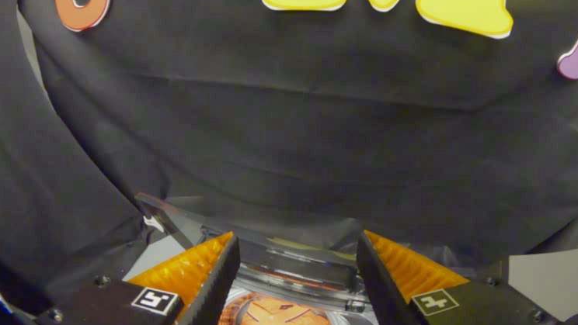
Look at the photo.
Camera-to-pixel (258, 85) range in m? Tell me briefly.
Estimated at 0.439 meters.

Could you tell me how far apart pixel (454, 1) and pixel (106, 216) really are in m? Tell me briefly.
Somewhere around 1.384 meters.

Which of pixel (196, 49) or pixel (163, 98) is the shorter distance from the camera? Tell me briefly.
Pixel (196, 49) is closer to the camera.

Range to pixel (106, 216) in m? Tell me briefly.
Estimated at 0.903 meters.

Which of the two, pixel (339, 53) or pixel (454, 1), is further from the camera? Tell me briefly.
Pixel (339, 53) is further.

